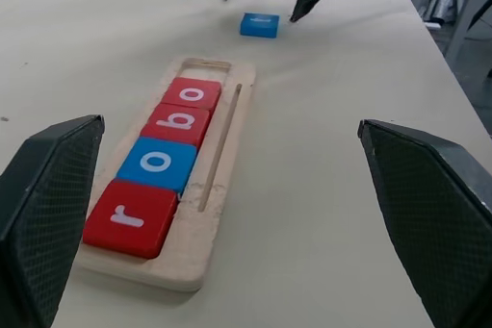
[request] For the blue square tile at (155,163) to reach the red square tile at (130,220), which vertical direction in the image does it need to move?
[reply] Down.
[request] Is the blue square tile at (155,163) narrow enough to fit between gripper fingers opened all the way to 0.018 metres?
[reply] No.
[request] Without touching the camera, which way should the red square tile at (130,220) be moved sideways so that it's centred horizontally in the frame?
[reply] Right.
[request] which way would the blue square tile at (155,163) have to go, left or right, to be in the middle of the frame horizontally?
[reply] Right.
